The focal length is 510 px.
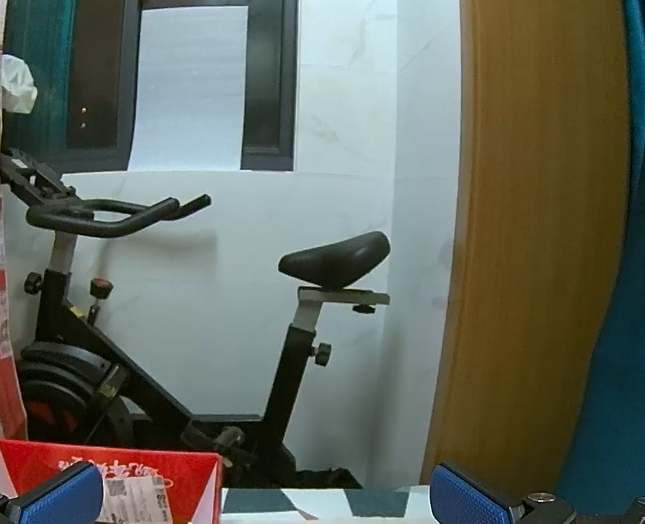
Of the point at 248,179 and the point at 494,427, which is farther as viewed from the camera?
the point at 248,179

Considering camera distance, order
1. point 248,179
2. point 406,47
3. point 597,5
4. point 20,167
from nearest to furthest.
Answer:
point 597,5 → point 20,167 → point 406,47 → point 248,179

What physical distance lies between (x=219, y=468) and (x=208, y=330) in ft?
2.719

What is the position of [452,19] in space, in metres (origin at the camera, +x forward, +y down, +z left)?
(0.819, -0.443, -0.239)

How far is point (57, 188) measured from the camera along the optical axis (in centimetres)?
105.6

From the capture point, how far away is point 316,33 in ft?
4.162

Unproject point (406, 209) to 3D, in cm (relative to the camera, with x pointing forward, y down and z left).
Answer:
(121.9, -13.0, -20.3)

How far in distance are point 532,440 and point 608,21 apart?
30.11 inches

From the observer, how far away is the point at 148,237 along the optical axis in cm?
131.0

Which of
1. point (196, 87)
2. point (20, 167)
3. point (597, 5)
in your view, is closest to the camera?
point (597, 5)

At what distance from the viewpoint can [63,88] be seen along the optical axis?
1425 millimetres

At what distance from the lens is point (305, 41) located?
4.167 ft

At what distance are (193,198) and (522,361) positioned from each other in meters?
0.912

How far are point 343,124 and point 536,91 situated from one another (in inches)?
25.73

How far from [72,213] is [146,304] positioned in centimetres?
48.0

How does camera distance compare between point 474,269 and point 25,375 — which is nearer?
point 474,269

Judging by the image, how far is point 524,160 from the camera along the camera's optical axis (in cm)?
74.3

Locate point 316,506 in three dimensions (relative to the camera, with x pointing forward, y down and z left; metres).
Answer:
(0.665, 0.349, 0.004)

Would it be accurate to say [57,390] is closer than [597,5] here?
No

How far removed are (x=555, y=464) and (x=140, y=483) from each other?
0.737m

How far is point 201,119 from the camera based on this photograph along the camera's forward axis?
141.8 cm

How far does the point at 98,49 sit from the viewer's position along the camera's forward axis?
1.403 m

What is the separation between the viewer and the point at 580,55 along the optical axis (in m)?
0.722
